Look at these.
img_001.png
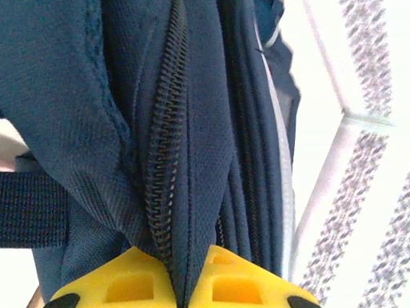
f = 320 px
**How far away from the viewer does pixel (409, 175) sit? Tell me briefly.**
Pixel (409, 175) is at a depth of 80.5 cm.

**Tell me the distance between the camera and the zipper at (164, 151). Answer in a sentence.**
In camera coordinates, the zipper at (164, 151) has a depth of 6.9 cm.

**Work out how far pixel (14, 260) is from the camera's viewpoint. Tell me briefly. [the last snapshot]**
Pixel (14, 260) sits 22.7 cm from the camera.

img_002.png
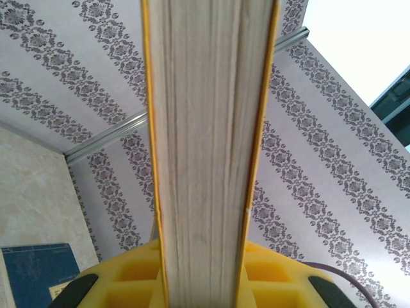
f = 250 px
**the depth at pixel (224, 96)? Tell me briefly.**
In camera coordinates, pixel (224, 96) has a depth of 4.3 cm.

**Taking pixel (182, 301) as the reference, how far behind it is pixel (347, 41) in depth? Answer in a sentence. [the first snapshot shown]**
From the camera, pixel (347, 41) is more distant than pixel (182, 301) by 56.2 cm.

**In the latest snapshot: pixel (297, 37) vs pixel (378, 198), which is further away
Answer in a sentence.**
Between pixel (297, 37) and pixel (378, 198), the object deeper in the scene is pixel (297, 37).

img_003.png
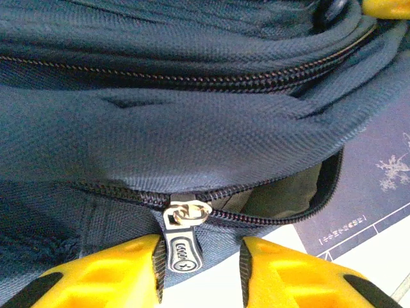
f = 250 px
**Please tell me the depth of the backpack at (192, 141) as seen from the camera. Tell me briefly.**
The backpack at (192, 141) is at a depth of 6.7 cm.

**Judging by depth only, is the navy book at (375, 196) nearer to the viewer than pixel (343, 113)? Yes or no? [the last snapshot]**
no

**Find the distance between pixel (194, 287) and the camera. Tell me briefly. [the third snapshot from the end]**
The z-distance from the camera to pixel (194, 287) is 6.6 cm.

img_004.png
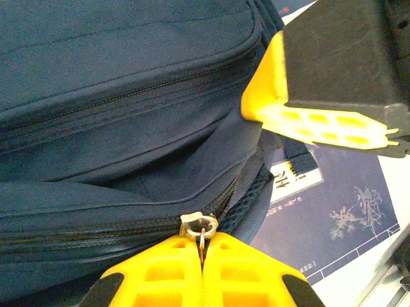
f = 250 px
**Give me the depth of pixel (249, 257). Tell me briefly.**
The distance from the camera to pixel (249, 257) is 7.2 cm.

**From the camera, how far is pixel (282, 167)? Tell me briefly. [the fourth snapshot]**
Measured from the camera, pixel (282, 167) is 25.1 cm away.

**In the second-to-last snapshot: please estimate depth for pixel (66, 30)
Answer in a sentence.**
From where the picture was taken, pixel (66, 30) is about 6.8 cm away.

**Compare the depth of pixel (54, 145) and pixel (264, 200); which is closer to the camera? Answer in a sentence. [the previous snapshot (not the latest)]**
Between pixel (264, 200) and pixel (54, 145), the nearer to the camera turns out to be pixel (54, 145).

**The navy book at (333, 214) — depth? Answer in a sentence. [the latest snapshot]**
The z-distance from the camera to the navy book at (333, 214) is 25.9 cm.

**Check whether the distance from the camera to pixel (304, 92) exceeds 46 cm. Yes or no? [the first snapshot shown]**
yes

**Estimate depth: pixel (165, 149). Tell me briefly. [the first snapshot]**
Measured from the camera, pixel (165, 149) is 6.9 cm away.

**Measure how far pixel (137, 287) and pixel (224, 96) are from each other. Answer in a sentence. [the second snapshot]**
Taking depth into account, pixel (137, 287) and pixel (224, 96) are 4.8 cm apart.

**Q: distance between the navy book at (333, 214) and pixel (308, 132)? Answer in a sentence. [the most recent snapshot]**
Taking depth into account, the navy book at (333, 214) and pixel (308, 132) are 18.5 cm apart.

